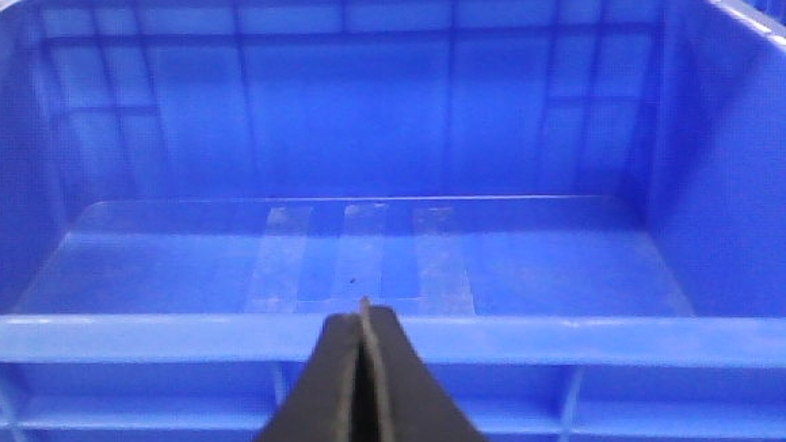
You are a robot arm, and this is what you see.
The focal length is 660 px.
[request] how far left-right is the box located at (123, 336) relative to the hand
[reply] Left: 5.3 centimetres
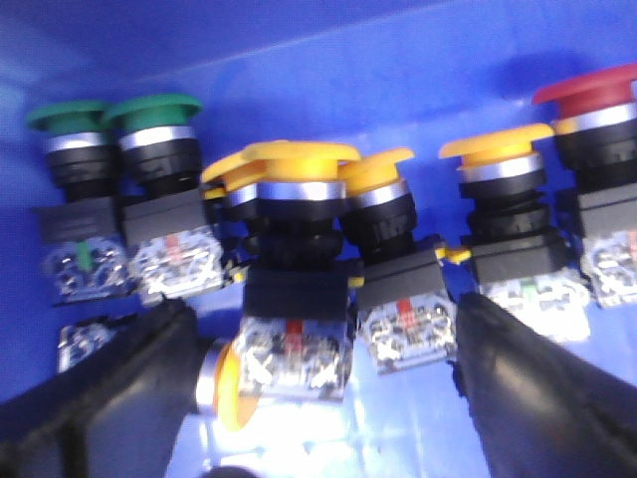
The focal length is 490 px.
[request] how far left-right is the yellow mushroom-cap push button located at (294, 174) relative to the hand
[reply] Left: 0.7 centimetres
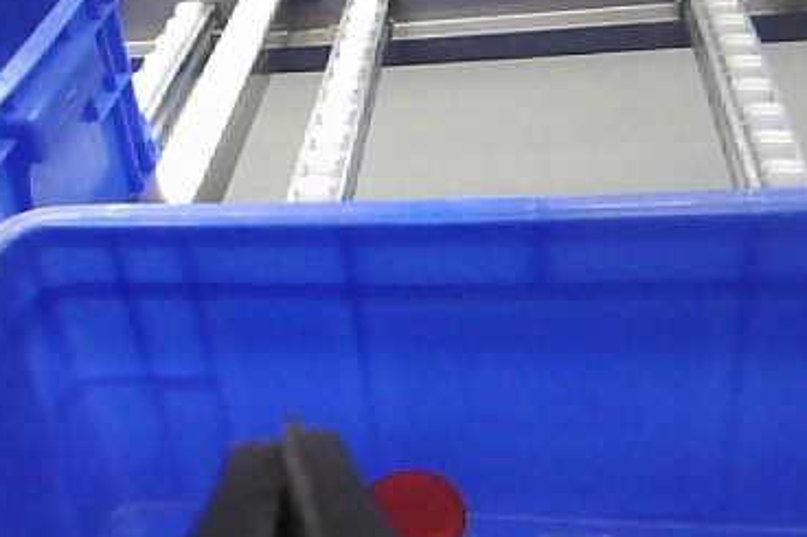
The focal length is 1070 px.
[request] how far left-right is the small dark red round button located at (422, 518) relative to the hand
[reply] Right: 5.2 centimetres
